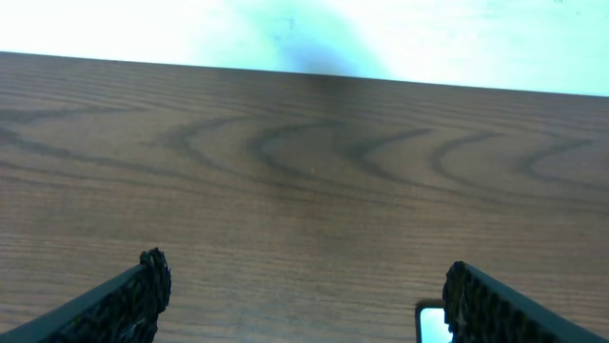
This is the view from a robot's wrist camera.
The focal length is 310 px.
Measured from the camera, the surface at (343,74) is 38 cm away.
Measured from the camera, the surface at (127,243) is 30 cm away.
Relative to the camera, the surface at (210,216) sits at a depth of 32 cm.
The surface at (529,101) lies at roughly 39 cm from the camera.
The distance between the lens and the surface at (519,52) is 33 cm.
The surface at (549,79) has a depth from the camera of 37 cm.
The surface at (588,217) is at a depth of 34 cm.
